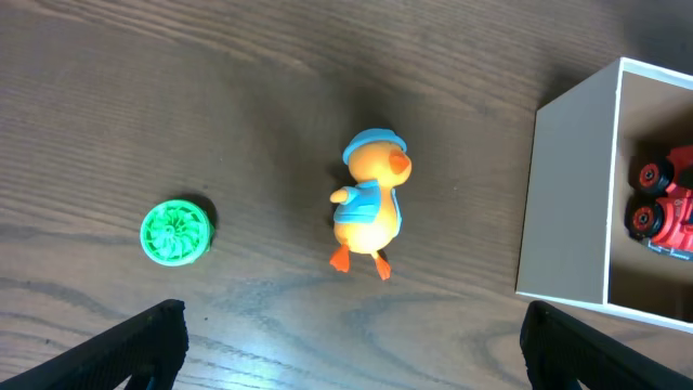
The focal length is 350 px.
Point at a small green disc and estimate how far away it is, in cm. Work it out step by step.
Position in the image: (177, 231)
Endpoints: (144, 249), (206, 218)
Size in pixels = √((206 − 144)² + (249 − 218)²) = 69 px
True size ≈ 5.2 cm
Depth = focal length × true size / size in pixels = 350 × 5.2 / 69 = 26.4 cm
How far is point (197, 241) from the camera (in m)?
0.277
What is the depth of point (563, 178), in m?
0.295
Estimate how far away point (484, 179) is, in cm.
34.2
